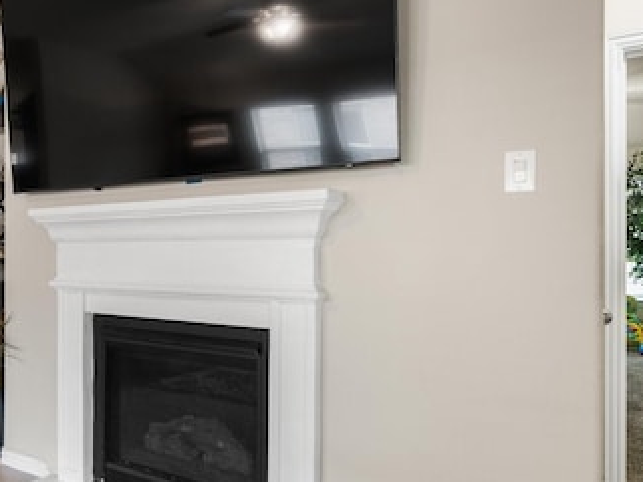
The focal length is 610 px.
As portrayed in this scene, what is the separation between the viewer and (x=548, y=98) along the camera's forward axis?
1720mm

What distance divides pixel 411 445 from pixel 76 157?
1.60 metres

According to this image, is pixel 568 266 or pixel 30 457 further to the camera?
pixel 30 457

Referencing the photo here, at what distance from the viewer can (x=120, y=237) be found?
220 centimetres

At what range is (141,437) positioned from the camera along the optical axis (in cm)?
229

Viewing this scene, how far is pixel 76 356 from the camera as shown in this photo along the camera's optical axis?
7.65 feet

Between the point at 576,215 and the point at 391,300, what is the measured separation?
0.52 m

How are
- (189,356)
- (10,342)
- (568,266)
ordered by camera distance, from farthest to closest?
(10,342) > (189,356) > (568,266)

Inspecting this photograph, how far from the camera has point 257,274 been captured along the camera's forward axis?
6.50 feet

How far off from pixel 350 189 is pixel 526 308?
0.59 meters

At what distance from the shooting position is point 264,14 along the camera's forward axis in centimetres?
192

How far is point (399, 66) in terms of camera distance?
1856 mm

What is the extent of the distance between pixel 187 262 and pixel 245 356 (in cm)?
38

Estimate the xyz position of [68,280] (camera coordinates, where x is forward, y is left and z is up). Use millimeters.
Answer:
(2330, 1028, -163)

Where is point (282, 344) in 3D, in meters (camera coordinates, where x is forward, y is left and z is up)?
(1.95, 0.13, -0.33)

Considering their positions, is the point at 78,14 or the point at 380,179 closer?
the point at 380,179

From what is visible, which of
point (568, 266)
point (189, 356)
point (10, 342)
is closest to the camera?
point (568, 266)

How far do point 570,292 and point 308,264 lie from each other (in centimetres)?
69

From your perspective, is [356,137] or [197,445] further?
[197,445]

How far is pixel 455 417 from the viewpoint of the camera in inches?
70.8

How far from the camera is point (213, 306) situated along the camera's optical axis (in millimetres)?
2083

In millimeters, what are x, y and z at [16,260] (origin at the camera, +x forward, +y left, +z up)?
(2582, 1394, -92)

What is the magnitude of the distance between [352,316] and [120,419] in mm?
1090
